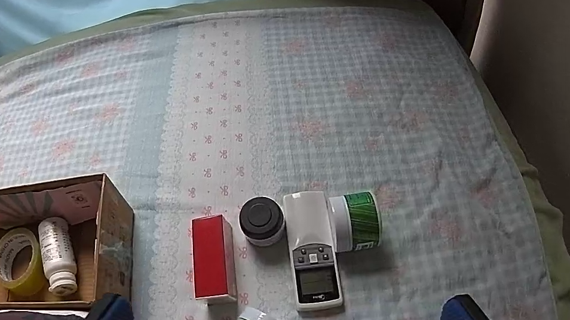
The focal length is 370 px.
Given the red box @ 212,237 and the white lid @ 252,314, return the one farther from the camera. the red box
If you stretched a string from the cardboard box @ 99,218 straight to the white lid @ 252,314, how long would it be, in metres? ~0.208 metres
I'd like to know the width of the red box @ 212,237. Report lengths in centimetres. ~5.0 centimetres
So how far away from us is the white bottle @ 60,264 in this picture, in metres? ~0.420 metres
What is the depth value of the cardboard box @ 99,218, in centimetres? ~39.0 centimetres
